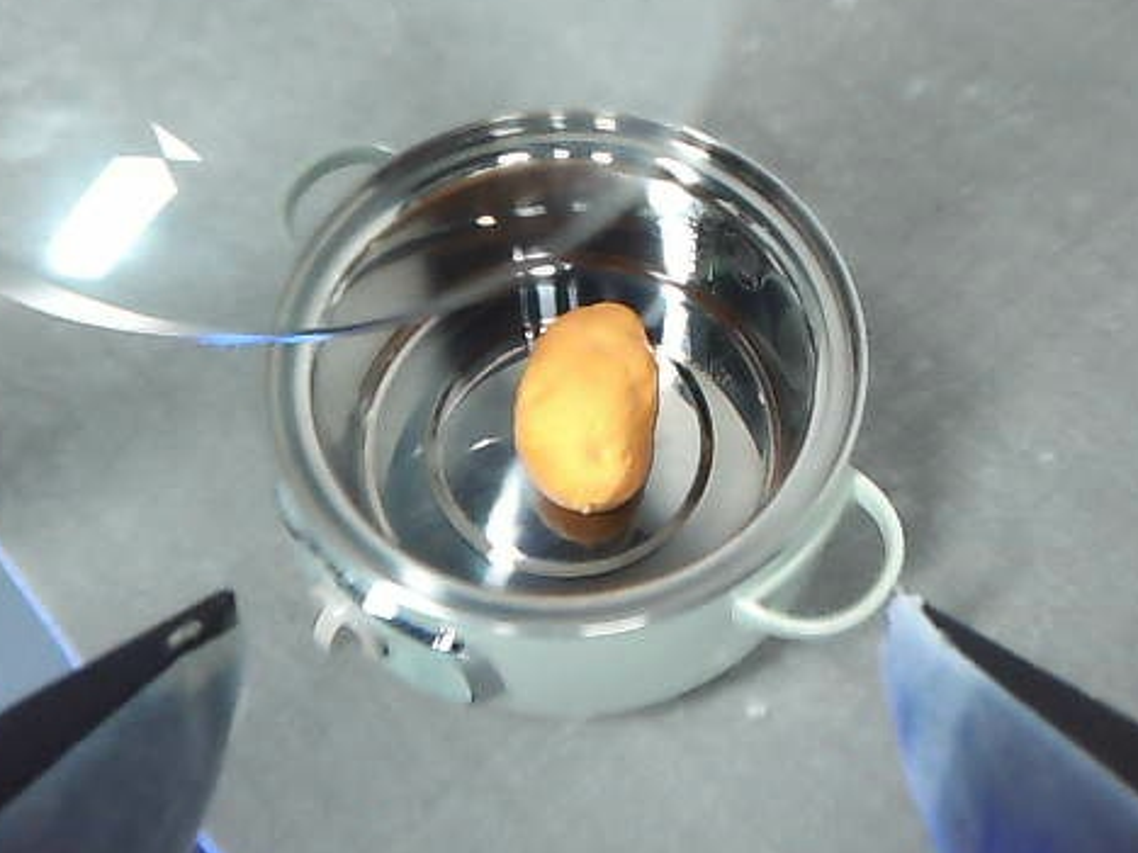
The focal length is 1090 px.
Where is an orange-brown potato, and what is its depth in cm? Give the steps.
Location: (587, 407)
Opposite edges: (586, 307), (586, 513)
Size in pixels = 513 - 307 = 206 px
Physical size ≈ 9.0 cm
Distance = focal length × physical size / size in pixels = 1090 × 9.0 / 206 = 47.6 cm
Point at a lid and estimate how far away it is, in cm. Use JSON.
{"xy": [256, 71], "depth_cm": 68.8}
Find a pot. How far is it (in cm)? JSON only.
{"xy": [621, 667], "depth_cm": 41.1}
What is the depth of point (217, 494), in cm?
55.9
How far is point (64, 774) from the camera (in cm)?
8.8
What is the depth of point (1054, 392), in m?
0.558
